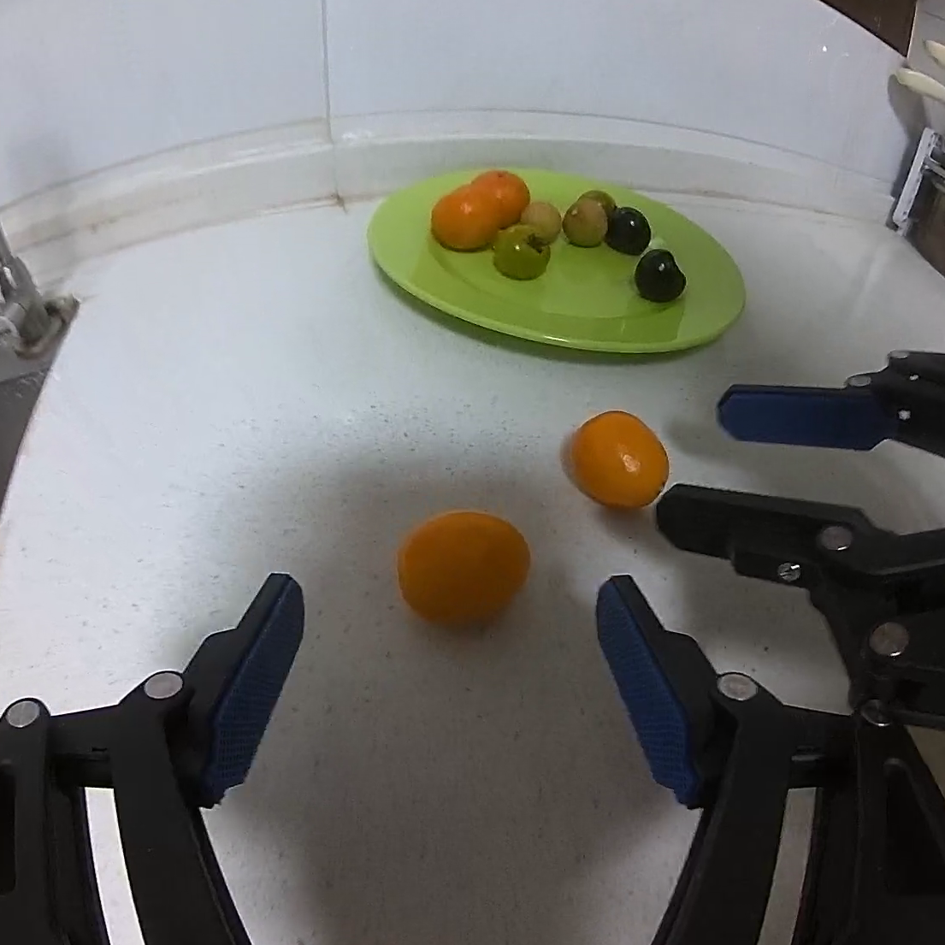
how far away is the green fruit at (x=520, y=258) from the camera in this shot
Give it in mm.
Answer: 255 mm
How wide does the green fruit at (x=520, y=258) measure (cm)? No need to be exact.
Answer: 3 cm
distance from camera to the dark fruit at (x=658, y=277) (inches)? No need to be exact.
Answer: 10 in
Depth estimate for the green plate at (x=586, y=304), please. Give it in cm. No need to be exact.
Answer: 26 cm
